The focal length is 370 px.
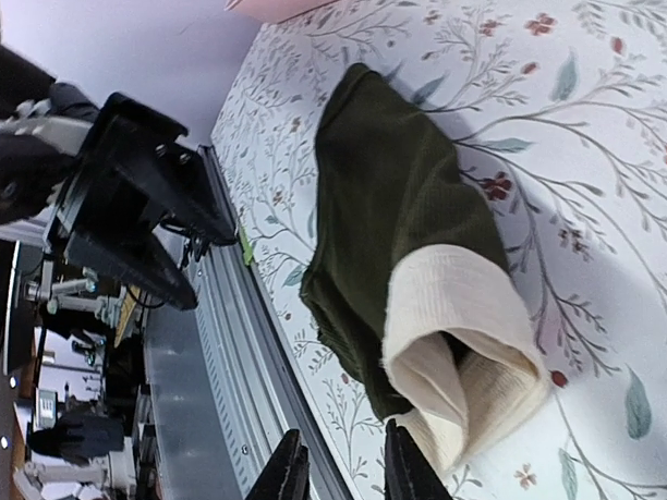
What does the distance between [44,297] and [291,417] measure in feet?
2.96

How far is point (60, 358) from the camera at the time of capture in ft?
9.69

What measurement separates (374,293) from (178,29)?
2.155 feet

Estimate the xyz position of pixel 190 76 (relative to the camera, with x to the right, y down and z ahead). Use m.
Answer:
(-0.283, -0.341, 0.642)

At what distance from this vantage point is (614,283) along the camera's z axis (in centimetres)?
11.3

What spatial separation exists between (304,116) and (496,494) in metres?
0.34

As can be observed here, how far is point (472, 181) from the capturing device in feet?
0.58

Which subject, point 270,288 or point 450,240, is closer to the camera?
point 450,240

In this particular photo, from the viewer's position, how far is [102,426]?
6.822ft

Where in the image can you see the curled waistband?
(459,320)

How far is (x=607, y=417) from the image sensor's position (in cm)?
10.2

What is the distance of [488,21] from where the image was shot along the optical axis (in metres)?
0.18

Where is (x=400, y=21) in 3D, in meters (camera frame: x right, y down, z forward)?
(0.052, -0.180, 0.251)

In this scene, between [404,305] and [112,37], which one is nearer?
[404,305]

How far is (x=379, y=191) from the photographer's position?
0.22 metres

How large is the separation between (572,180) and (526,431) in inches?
4.25

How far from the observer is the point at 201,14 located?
57.5 cm

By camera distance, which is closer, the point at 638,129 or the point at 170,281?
the point at 638,129
